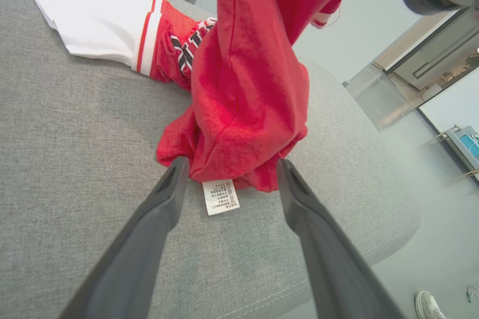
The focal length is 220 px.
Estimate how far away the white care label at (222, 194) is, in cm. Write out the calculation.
True size ~ 2.6 cm
Opposite edges: (204, 199), (235, 192)
Size in pixels = sqrt((235 - 204)**2 + (199 - 192)**2) = 32 px
Depth = focal length * true size / size in pixels = 220 * 2.6 / 32 = 17.9 cm
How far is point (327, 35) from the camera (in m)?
0.864
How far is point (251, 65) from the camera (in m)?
0.113
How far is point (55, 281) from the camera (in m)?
0.114
